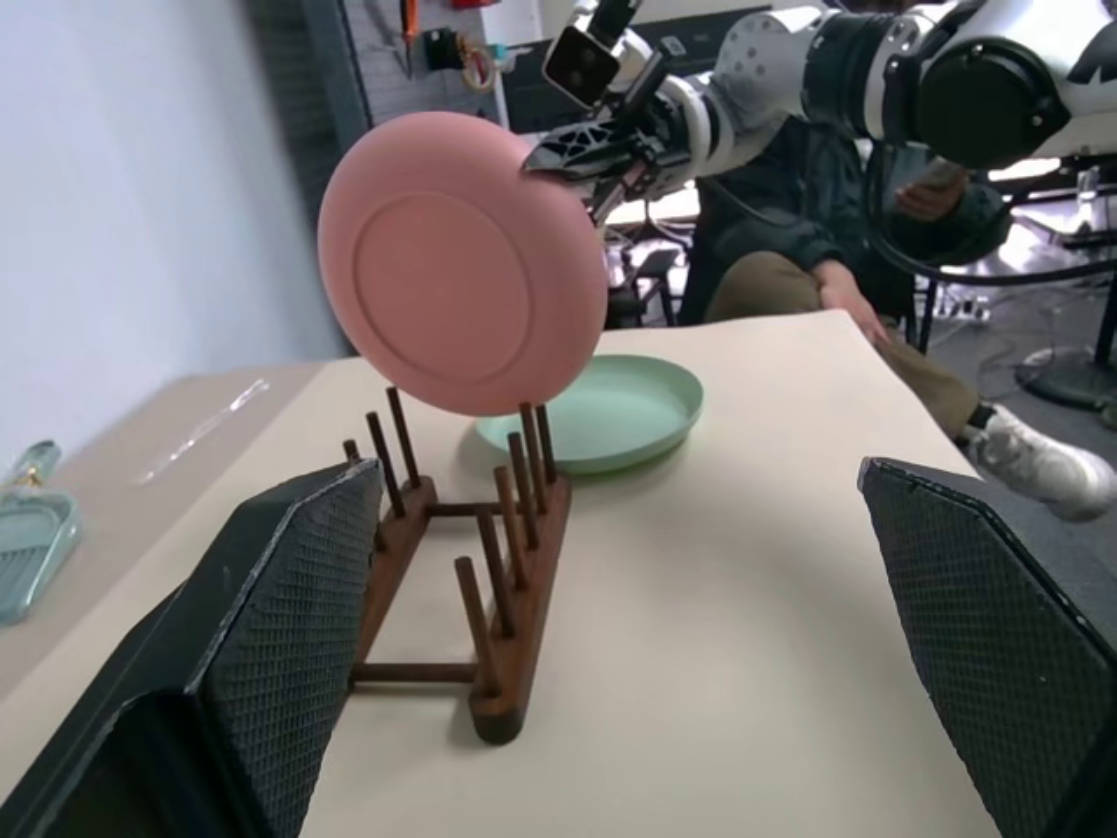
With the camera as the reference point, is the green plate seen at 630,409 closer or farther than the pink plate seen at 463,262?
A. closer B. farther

B

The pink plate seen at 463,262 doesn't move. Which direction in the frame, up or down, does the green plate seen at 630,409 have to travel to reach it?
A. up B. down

A

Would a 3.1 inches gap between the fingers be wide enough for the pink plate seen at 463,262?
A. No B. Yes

A

